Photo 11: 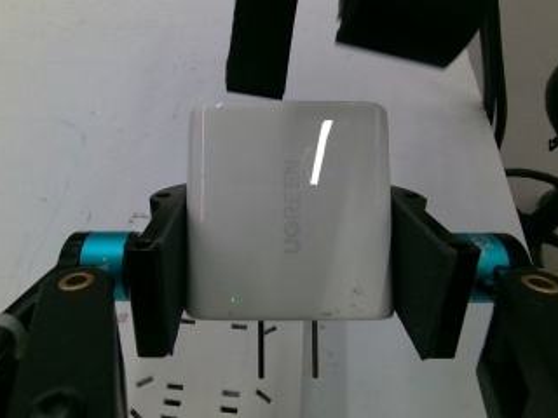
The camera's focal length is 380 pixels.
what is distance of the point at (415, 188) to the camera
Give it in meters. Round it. The depth is 0.26 meters.
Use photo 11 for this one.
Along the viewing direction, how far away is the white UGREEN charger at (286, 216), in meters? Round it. I'd estimate 0.08 meters.
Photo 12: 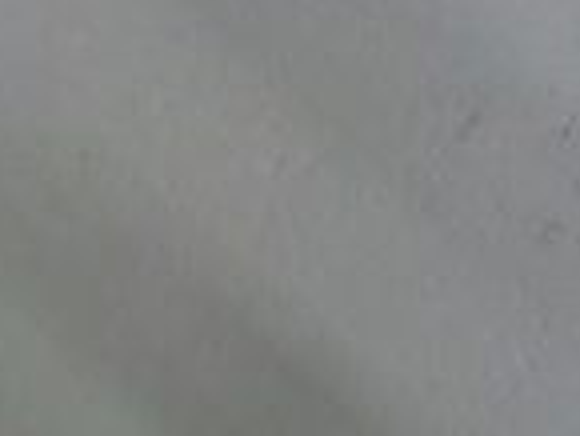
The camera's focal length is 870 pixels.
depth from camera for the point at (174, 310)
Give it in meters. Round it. It's 0.18 meters away.
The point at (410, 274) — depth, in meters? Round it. Somewhere near 0.18 meters.
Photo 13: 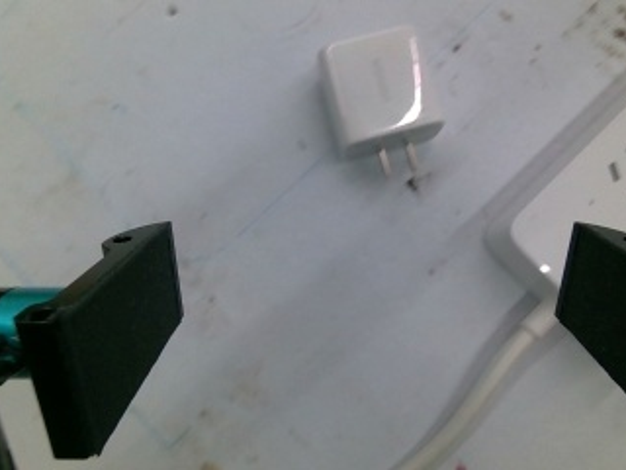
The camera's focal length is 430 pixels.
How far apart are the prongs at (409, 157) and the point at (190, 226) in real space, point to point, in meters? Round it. My estimate is 0.11 meters.
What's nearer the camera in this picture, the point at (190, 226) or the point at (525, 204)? The point at (525, 204) sits closer.
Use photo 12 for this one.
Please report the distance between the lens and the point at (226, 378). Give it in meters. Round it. Around 0.18 meters.
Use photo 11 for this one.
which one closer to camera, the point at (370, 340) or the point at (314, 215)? That would be the point at (314, 215).
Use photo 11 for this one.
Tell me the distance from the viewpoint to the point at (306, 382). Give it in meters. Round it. 0.19 meters, roughly.
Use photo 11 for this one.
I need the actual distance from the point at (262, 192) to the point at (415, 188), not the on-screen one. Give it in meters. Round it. My estimate is 0.20 meters.
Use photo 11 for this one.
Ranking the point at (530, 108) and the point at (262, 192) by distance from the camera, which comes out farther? That's the point at (530, 108).
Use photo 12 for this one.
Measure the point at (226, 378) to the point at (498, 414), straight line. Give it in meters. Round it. Just about 0.06 meters.
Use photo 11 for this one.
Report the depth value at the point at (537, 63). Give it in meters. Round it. Approximately 1.16 meters.
